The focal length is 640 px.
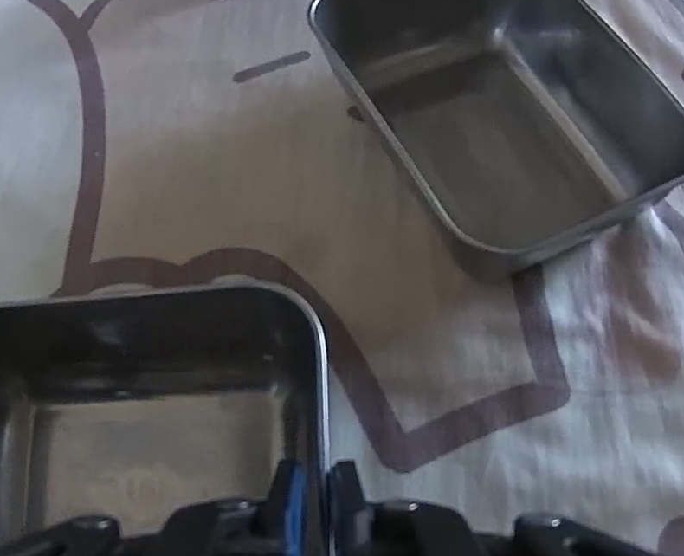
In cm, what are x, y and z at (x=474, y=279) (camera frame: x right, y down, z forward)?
(4.7, 0.0, 22.8)

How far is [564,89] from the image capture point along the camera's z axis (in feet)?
0.834

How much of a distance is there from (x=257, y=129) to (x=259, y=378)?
0.379ft

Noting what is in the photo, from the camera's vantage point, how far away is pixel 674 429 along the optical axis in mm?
198

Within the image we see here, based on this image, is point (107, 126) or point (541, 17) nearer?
point (541, 17)

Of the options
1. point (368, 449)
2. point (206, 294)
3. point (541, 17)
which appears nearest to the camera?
point (206, 294)

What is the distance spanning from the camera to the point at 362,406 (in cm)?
20.9

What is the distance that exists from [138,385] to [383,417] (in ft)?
0.265

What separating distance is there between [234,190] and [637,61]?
164 mm

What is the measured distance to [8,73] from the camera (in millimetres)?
296

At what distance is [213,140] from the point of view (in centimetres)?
26.3

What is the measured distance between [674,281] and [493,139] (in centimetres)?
9.2

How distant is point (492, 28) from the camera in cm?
26.9

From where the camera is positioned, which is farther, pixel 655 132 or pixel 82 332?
pixel 655 132

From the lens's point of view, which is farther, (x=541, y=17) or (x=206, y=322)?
(x=541, y=17)

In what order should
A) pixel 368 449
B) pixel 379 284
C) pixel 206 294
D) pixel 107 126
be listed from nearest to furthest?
pixel 206 294 < pixel 368 449 < pixel 379 284 < pixel 107 126

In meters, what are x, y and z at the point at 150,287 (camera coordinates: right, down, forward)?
(-0.072, 0.003, 0.234)

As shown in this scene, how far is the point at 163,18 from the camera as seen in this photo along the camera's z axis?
0.302m

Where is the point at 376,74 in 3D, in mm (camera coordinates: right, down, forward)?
(15, -87, 266)

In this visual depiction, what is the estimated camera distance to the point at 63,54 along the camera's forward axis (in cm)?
29.8

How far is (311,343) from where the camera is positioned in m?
0.178

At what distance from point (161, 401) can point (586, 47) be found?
20.8 centimetres

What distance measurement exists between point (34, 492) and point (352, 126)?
0.607ft
